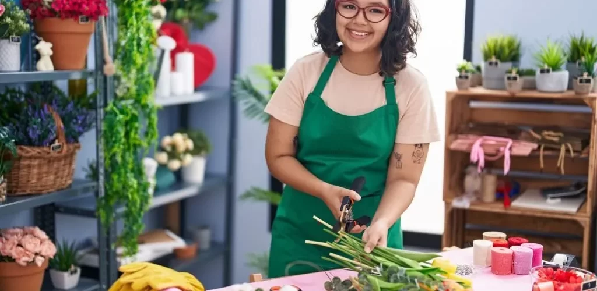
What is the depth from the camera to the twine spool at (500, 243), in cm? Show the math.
Edges: (492, 242), (508, 243)
Actual size across the view ≈ 4.6 cm
Size in the image = √((508 - 492)² + (243 - 242)²) = 16 px
Focal length ≈ 760 px
Depth = focal length × actual size / size in the image = 760 × 4.6 / 16 = 218.5 cm
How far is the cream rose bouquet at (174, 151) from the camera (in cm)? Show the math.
Edges: (154, 154), (192, 154)
Actual size across the view ≈ 19.3 cm
Size in the image = 192 - 154 = 38 px
Depth = focal length × actual size / size in the image = 760 × 19.3 / 38 = 386.0 cm
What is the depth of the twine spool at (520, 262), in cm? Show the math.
Edges: (521, 246), (521, 274)
Actual size across the view ≈ 8.0 cm
Size in the image = 274 - 246 = 28 px
Depth = focal length × actual size / size in the image = 760 × 8.0 / 28 = 217.1 cm
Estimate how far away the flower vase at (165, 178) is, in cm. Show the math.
Edges: (161, 165), (161, 191)
Actual size across the view ≈ 12.8 cm
Size in the image = 191 - 165 = 26 px
Depth = focal length × actual size / size in the image = 760 × 12.8 / 26 = 374.2 cm
